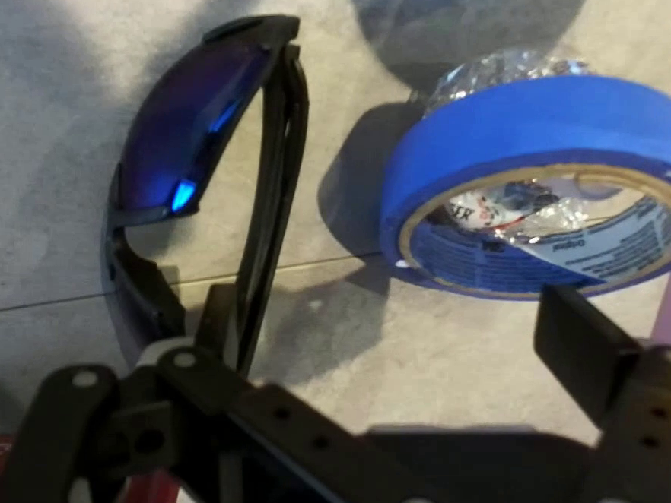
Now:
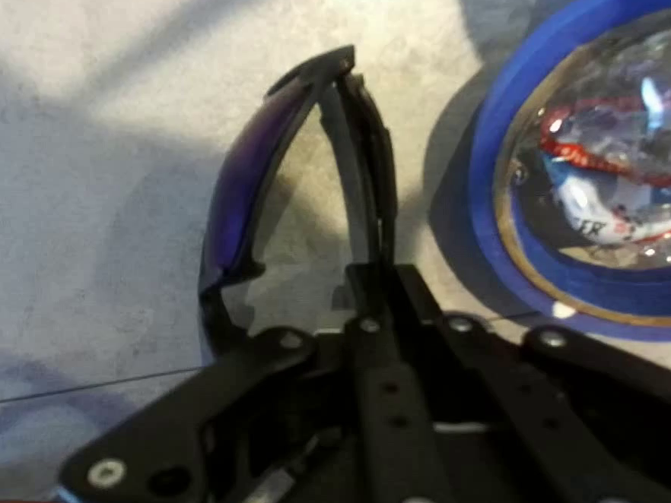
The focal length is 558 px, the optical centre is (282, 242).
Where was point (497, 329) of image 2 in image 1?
[342, 268]
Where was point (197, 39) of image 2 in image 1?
out of view
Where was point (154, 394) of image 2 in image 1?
[22, 324]
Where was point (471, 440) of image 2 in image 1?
on the gripper
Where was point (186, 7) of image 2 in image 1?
out of view
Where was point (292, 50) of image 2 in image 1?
out of view
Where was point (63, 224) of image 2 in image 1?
out of view
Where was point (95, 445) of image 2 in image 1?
on the gripper
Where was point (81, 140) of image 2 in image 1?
out of view
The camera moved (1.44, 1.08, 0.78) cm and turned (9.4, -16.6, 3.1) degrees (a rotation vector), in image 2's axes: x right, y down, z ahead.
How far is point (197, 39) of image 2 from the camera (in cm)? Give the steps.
Match in image 1: out of view, so can't triangulate
Estimated depth ~ 16.0 cm
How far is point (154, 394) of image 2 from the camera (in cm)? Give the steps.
Match in image 1: (22, 324)
Lens distortion: small
Without the rotation = (22, 324) rotated by (-9.4, 16.6, -3.1) degrees = (201, 419)
Parallax in x = 201 - 154 = 47 px
Pixels from centre = 201 - 282 = -81 px
Depth = (focal length * move right - pixels from centre * move ahead) / parallax = (558 * 1.44 - (-81) * 0.78) / 47 = (803.52 - (-63.18)) / 47 = 866.7 / 47 = 18.4 cm
